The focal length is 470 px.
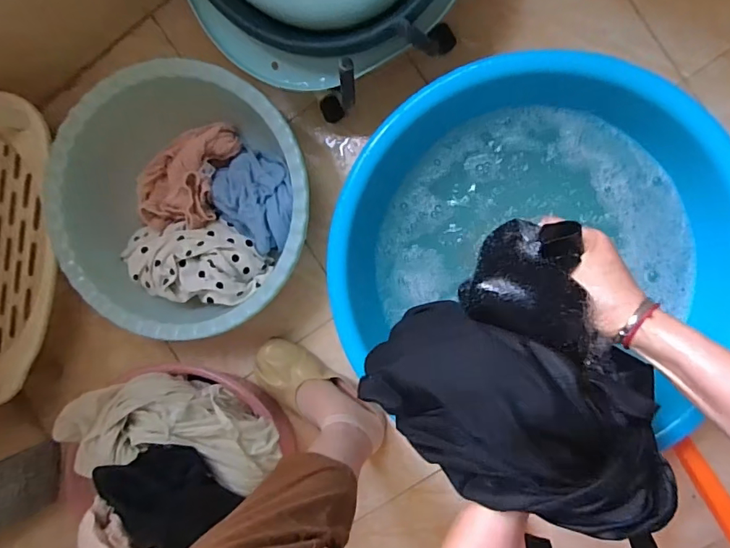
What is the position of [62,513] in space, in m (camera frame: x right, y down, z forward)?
(-0.484, 0.387, 0.804)

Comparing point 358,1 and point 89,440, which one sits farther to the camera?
point 89,440

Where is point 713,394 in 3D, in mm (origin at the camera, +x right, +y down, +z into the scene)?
(246, 85, 313)

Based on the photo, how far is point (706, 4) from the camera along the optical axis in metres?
0.625

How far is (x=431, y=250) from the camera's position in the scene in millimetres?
662

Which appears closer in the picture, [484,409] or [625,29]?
[484,409]

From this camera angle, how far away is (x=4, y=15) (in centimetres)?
75.7

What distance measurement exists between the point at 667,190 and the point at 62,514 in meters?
1.031

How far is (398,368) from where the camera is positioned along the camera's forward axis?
0.358 m

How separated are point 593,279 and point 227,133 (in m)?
0.594

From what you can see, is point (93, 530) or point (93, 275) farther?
point (93, 275)

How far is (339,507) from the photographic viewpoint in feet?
1.601

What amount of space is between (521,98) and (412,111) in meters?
0.154

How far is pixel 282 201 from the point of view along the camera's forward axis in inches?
27.87

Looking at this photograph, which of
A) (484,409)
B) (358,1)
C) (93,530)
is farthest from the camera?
(93,530)

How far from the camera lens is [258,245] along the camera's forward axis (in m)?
0.732

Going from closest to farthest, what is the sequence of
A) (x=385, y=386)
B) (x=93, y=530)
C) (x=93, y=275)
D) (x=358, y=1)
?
(x=385, y=386), (x=358, y=1), (x=93, y=530), (x=93, y=275)

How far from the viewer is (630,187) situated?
589 millimetres

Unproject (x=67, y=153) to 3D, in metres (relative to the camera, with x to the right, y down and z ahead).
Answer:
(-0.420, -0.171, 0.707)

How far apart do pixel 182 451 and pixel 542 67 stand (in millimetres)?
643

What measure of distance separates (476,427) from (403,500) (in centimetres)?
53.6

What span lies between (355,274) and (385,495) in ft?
1.352

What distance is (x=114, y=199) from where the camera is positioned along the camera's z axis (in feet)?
2.501
